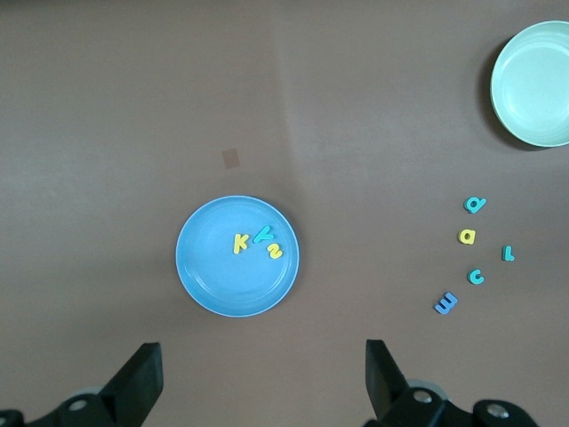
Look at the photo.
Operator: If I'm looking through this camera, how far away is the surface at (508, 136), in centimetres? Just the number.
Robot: 57.7
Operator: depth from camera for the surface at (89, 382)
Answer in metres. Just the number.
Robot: 0.584
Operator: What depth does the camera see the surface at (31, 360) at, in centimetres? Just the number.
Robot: 57.8
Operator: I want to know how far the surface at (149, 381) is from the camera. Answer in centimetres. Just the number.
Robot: 13.7
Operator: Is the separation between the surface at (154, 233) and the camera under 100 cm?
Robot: yes
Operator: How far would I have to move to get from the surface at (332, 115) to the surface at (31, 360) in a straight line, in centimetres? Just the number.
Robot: 65.1
